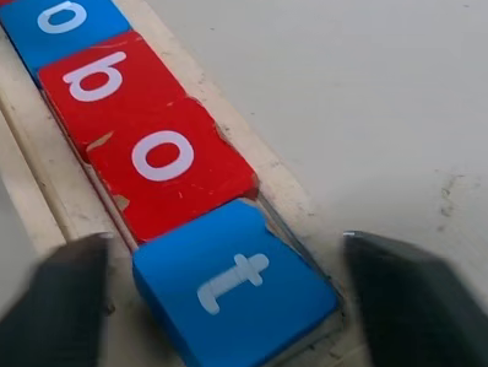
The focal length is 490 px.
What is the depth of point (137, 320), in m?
0.100
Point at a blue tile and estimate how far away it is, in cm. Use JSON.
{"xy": [233, 296], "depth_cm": 9.3}
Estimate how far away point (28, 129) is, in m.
0.131
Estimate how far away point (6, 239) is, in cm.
11.8
